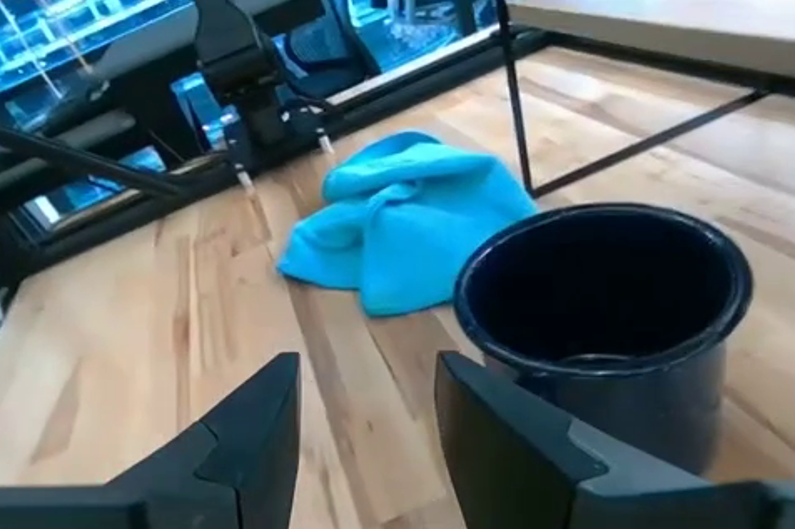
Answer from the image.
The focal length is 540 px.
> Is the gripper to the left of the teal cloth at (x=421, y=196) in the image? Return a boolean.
True
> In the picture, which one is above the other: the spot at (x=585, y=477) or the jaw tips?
The jaw tips
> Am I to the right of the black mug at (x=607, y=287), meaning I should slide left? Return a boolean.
False
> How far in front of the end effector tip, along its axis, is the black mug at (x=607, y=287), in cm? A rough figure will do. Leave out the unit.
14
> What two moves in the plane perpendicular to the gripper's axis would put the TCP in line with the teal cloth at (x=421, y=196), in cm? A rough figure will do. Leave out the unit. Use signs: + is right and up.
7, -4
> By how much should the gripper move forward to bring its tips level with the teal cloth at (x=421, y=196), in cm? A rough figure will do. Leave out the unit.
36
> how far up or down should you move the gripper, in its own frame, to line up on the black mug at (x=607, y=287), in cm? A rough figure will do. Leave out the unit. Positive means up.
-4
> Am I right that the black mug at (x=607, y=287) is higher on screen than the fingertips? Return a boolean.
True
